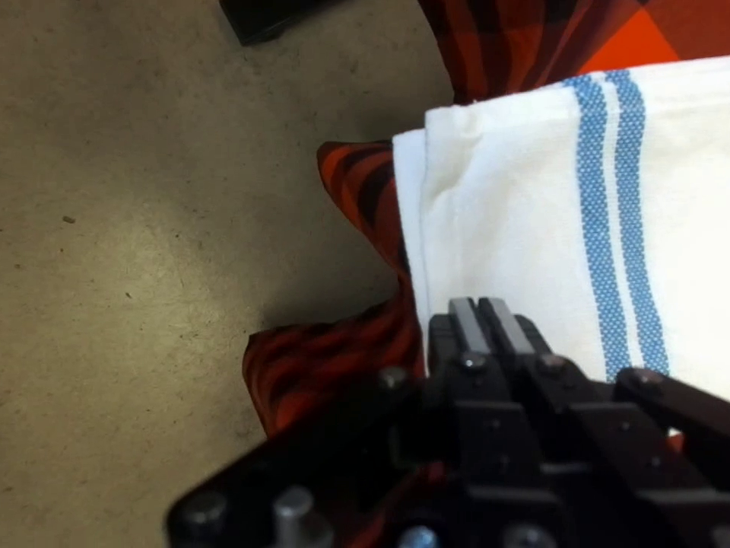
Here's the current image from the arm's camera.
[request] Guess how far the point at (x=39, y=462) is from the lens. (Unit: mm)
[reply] 893
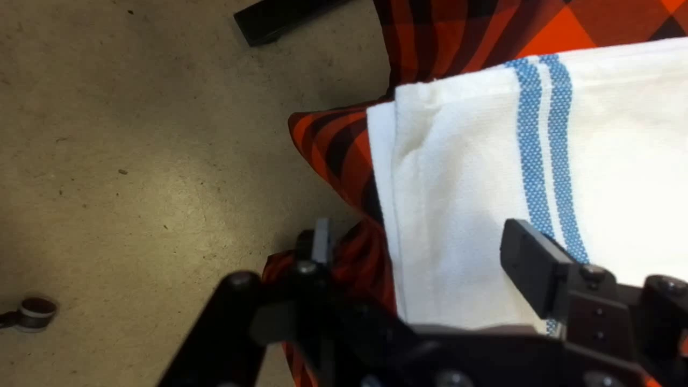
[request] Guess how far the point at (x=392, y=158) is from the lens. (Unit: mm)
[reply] 173
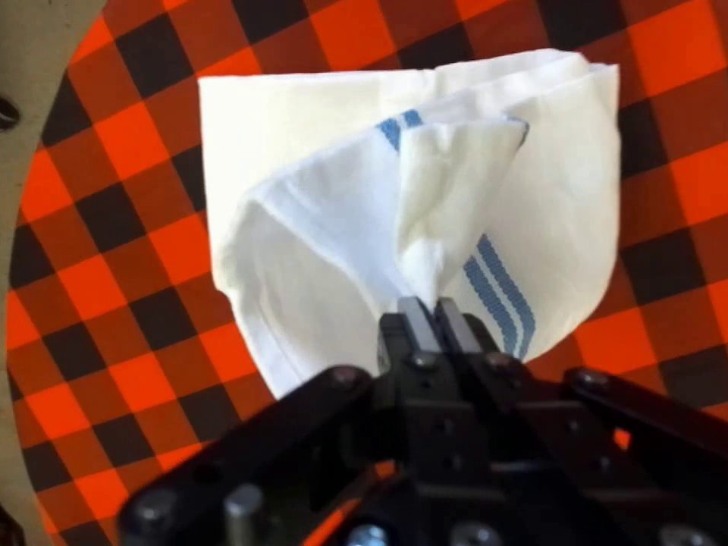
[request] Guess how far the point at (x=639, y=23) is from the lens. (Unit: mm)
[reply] 322
